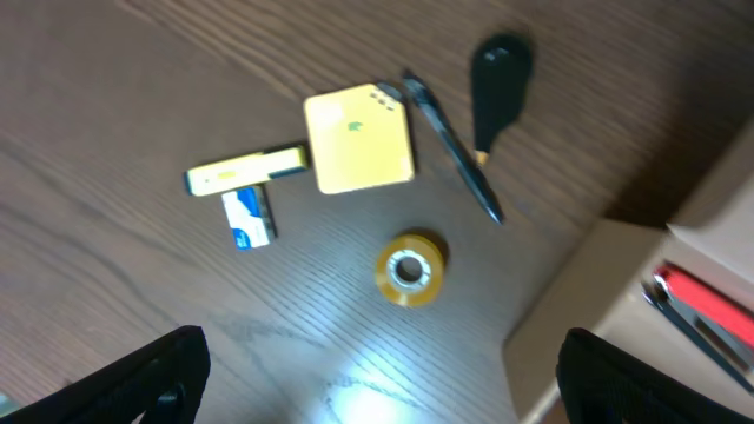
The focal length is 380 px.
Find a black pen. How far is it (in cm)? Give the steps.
Location: (425, 100)
Edges: (406, 70), (502, 222)
Span in pixels = sqrt((502 - 406)^2 + (222 - 70)^2) = 180 px
Actual span: about 14.3 cm
Depth = focal length * actual span / span in pixels = 380 * 14.3 / 180 = 30.2 cm
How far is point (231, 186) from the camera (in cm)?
33.5
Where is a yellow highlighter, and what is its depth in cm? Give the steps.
Location: (237, 172)
Edges: (243, 155), (249, 184)
Span in pixels = sqrt((249 - 243)^2 + (184 - 155)^2) = 30 px
Actual span: about 2.5 cm
Depth = focal length * actual span / span in pixels = 380 * 2.5 / 30 = 31.7 cm
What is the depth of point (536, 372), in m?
0.240
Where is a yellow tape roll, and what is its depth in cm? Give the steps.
Location: (409, 292)
Edges: (405, 306), (413, 234)
Span in pixels = sqrt((413 - 405)^2 + (306 - 234)^2) = 72 px
Actual span: about 5.9 cm
Depth = focal length * actual span / span in pixels = 380 * 5.9 / 72 = 31.1 cm
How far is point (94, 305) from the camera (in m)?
0.392
